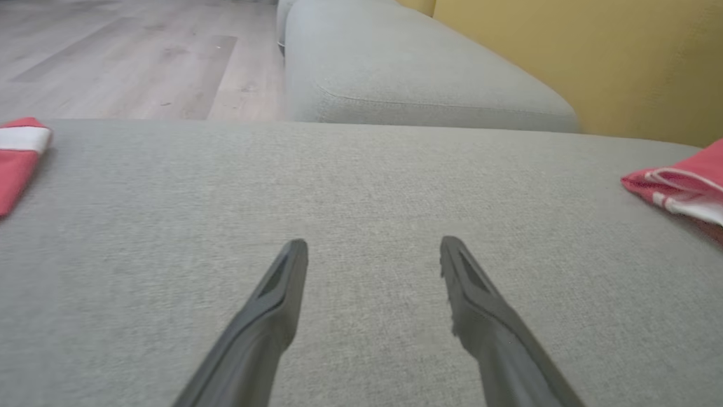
Measured in 3D, the distance from point [207, 185] to point [188, 32] is 223.7 centimeters.
The actual distance between point [369, 111] and point [553, 24] is close to 58.0 centimeters.
Straight-line distance, point [690, 129] to point [542, 113]: 30.1 centimeters.
The camera is separated from point [369, 111] by 56.9 centimeters.
The camera is separated from point [188, 32] by 204.1 centimeters.
